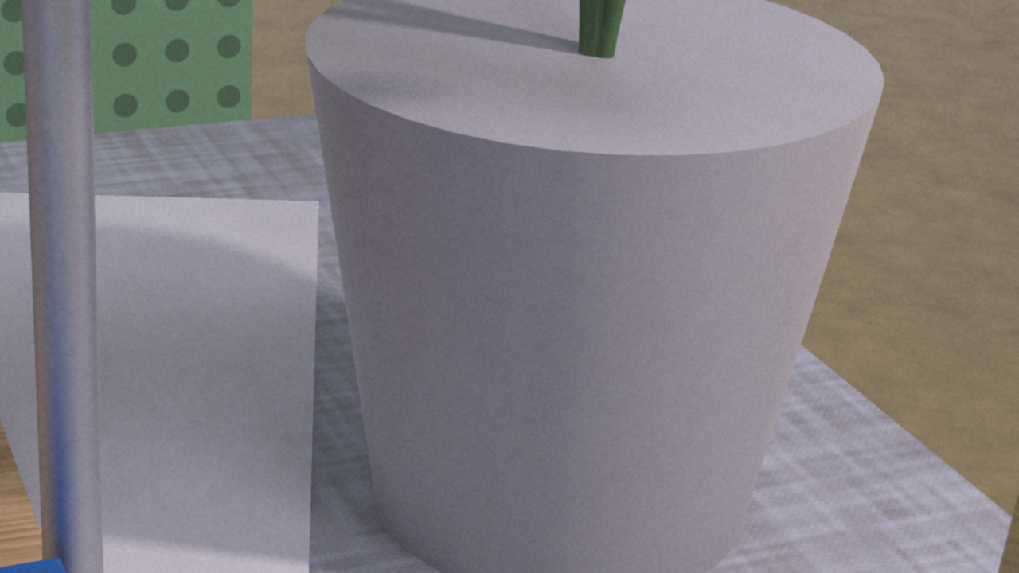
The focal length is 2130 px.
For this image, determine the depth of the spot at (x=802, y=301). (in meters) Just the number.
0.418
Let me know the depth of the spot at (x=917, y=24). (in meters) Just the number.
3.706
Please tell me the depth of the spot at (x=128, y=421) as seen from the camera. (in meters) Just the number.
0.485
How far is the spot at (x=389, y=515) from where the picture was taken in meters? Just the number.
0.447
